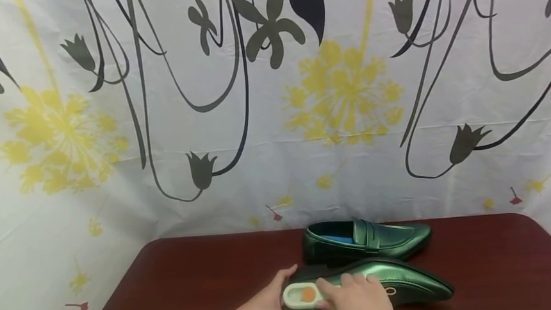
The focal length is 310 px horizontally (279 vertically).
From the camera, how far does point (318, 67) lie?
58.5 cm

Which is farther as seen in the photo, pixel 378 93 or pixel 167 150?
pixel 167 150

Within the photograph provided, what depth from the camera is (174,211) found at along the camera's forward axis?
784mm

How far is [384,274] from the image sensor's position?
52.6 centimetres

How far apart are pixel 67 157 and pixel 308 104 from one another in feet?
1.512

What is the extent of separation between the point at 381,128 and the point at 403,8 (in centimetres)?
24.6

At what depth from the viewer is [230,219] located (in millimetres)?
800

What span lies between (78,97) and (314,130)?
470mm

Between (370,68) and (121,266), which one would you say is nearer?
(370,68)

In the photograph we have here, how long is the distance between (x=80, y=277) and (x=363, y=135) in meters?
0.647

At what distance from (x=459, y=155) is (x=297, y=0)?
0.489 m

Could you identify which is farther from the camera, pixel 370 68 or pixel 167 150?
pixel 167 150

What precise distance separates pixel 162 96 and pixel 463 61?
0.590m

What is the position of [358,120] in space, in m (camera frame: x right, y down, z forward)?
(0.173, -0.081, 0.629)

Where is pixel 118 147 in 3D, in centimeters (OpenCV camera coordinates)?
(-33.6, -1.7, 68.9)

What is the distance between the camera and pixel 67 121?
0.610 m

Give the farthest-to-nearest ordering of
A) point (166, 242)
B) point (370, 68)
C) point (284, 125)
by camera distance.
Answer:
point (166, 242) → point (284, 125) → point (370, 68)

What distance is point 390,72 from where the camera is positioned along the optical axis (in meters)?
0.568

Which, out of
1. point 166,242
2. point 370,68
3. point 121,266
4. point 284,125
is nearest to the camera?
point 370,68

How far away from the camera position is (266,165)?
0.707 meters

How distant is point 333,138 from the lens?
656 millimetres

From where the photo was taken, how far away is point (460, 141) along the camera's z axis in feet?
2.094

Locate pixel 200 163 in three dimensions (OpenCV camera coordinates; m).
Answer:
(-0.167, 0.021, 0.696)
